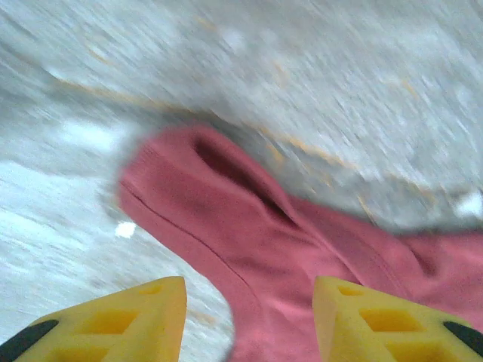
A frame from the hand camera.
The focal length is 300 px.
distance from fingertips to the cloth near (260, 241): 87 mm
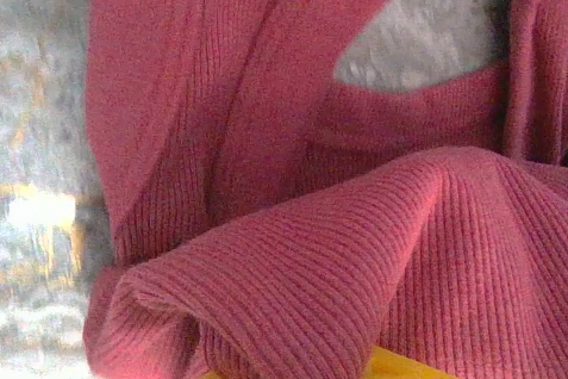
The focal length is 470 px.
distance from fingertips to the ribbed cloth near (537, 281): 50 mm
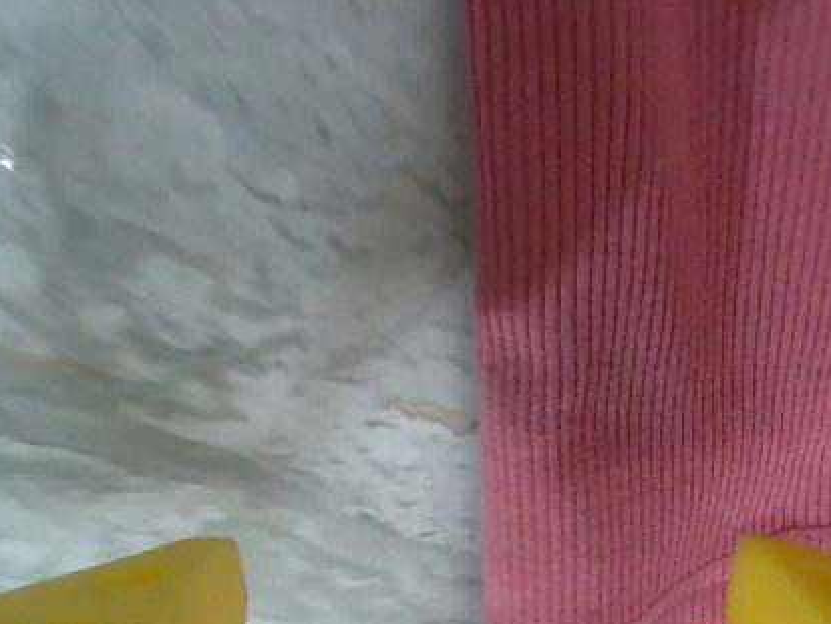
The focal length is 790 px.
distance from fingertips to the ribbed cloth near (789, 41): 72 mm
